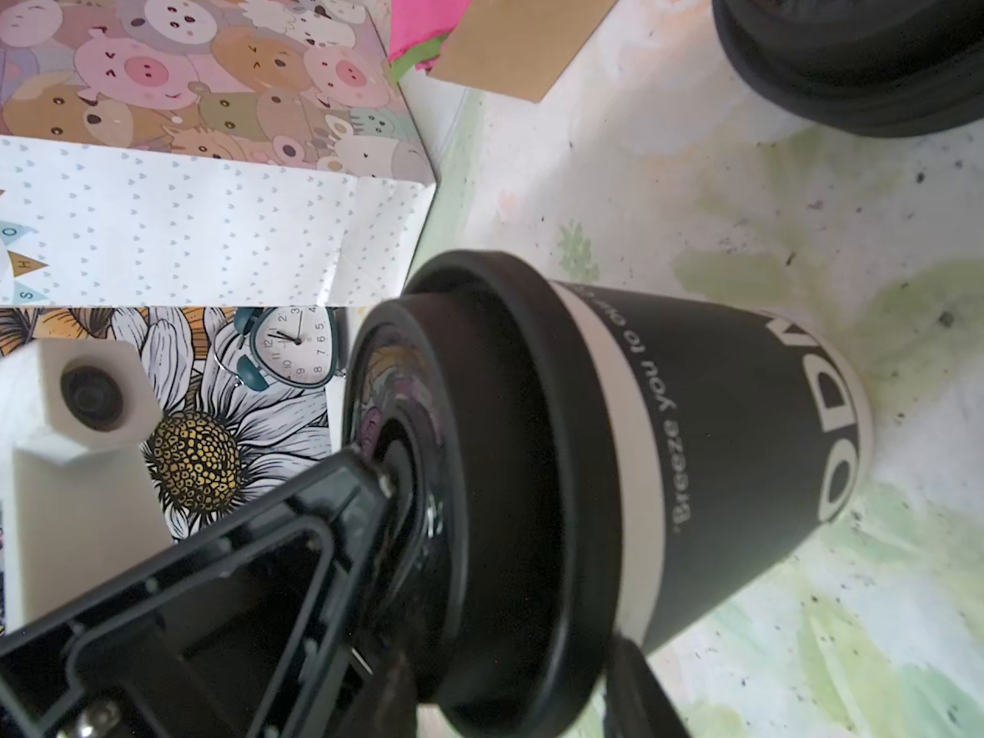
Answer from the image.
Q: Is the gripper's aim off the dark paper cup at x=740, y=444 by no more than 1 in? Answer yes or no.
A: no
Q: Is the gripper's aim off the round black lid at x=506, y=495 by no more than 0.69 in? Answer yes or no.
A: no
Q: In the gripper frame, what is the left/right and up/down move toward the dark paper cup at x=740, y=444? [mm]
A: right: 42 mm, then up: 24 mm
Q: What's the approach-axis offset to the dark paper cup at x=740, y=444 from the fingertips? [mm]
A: 25 mm
